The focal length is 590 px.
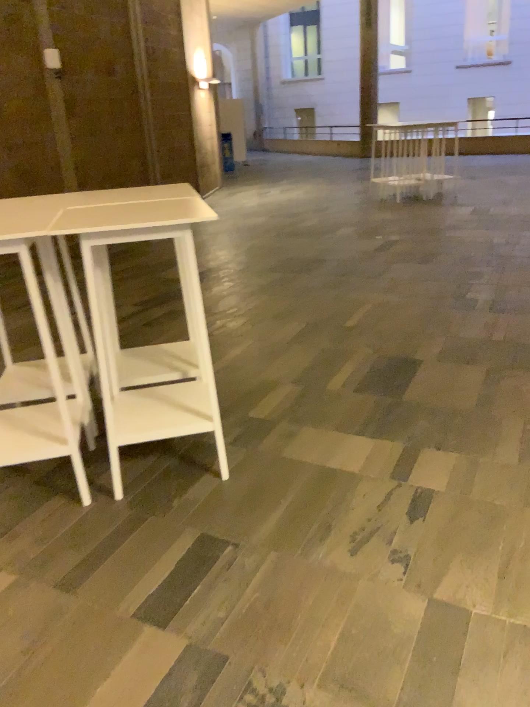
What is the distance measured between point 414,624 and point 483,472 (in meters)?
0.91

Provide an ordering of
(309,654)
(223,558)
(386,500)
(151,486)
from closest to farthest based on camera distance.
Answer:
1. (309,654)
2. (223,558)
3. (386,500)
4. (151,486)

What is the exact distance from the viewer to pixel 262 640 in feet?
5.98

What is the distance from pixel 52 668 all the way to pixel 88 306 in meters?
1.43

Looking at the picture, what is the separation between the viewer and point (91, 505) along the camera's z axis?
2.54 meters

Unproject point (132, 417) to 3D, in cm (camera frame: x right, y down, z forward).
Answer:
(-59, 32, 264)

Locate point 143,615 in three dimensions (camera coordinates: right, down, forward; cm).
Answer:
(-40, 89, 194)

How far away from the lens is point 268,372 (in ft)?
12.1

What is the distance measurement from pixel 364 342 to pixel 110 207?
2152mm

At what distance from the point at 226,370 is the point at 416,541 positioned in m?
1.86

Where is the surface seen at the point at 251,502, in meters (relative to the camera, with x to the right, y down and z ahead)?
(-0.05, 0.66, 2.47)

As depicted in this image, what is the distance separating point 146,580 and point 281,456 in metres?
0.92

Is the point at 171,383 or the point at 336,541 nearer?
the point at 336,541

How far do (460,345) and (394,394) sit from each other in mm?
890

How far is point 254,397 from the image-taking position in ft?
11.1

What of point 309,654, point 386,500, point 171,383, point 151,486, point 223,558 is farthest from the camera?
point 171,383

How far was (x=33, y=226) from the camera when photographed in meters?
2.23

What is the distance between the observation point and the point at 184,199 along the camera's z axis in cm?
247

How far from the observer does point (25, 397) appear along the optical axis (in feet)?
9.71

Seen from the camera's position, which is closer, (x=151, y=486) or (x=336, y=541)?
(x=336, y=541)

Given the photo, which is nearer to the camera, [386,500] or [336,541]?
[336,541]

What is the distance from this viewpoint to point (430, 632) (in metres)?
1.80

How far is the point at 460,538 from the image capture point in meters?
2.18
